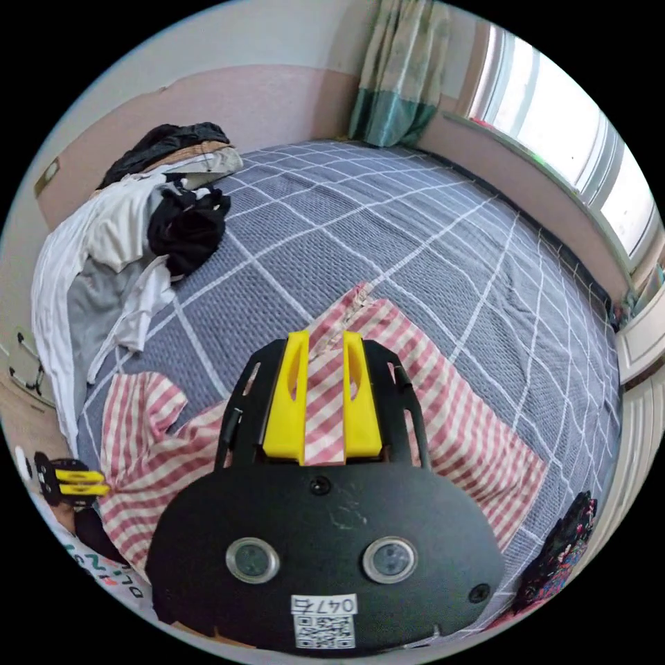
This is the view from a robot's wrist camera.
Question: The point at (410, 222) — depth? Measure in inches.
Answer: Roughly 15.8 in

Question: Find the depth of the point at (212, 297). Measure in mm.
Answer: Roughly 264 mm

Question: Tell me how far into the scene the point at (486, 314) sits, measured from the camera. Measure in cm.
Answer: Roughly 31.0 cm

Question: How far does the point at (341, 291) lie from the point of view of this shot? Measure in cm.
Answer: Roughly 28.9 cm

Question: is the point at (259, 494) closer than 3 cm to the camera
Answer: No

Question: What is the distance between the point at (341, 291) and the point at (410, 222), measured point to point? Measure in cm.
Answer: Roughly 29.0 cm

